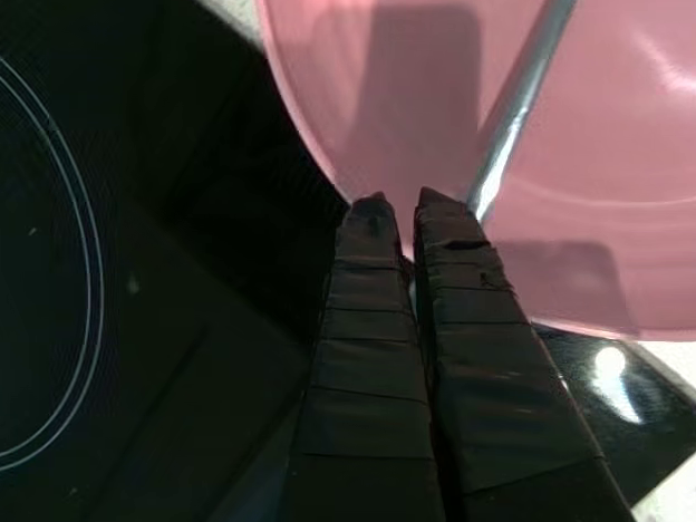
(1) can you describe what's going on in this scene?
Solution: a gripper with two dark, wrapped fingers is reaching toward a pink dish with a shiny silver-grey rod-like handle lying across it. the dish sits partly over a glossy black surface that looks like a cooktop, with a pale speckled counter showing at the edges.
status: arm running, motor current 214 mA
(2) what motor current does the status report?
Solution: 214 mA
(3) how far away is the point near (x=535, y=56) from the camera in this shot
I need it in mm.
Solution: 189 millimetres.
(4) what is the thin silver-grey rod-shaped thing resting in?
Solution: it's resting in the pink dish.
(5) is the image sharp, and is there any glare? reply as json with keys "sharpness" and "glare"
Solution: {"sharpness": "a bit soft", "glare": true}
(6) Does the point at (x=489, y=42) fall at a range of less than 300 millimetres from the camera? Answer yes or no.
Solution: Yes.
